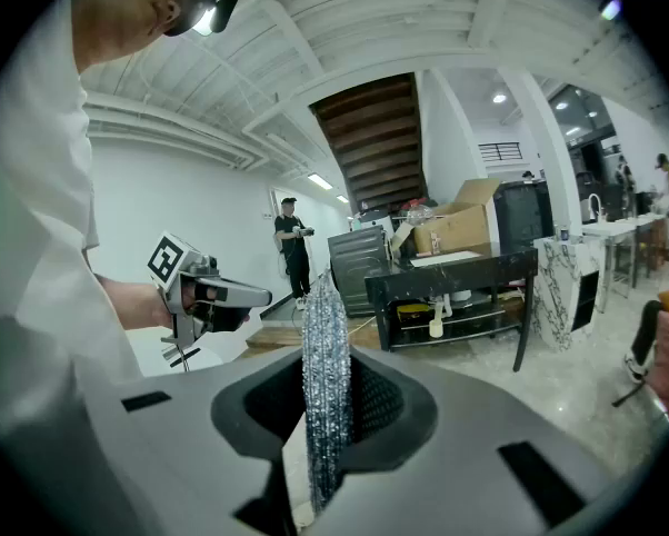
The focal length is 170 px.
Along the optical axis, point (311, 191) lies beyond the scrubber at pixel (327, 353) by 4.1 meters.
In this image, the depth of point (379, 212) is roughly 2.1 meters.
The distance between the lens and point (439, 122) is 1.4 meters.
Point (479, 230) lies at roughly 1.0 meters from the camera.
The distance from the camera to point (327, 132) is 1.9 meters.
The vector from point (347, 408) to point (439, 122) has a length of 2.5 meters.
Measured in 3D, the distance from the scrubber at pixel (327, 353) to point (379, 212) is 2.3 meters.
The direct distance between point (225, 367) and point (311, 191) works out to 4.6 meters.
